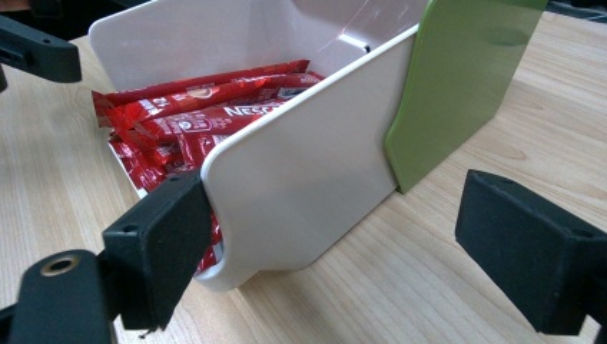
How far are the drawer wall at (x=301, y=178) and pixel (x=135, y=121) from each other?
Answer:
4.4 inches or so.
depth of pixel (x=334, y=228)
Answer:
Somewhere near 6.8 inches.
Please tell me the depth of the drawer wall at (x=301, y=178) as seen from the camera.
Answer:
Roughly 4.3 inches from the viewpoint.
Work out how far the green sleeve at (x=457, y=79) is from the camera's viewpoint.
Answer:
The camera is 6.3 inches from the green sleeve at (x=457, y=79).
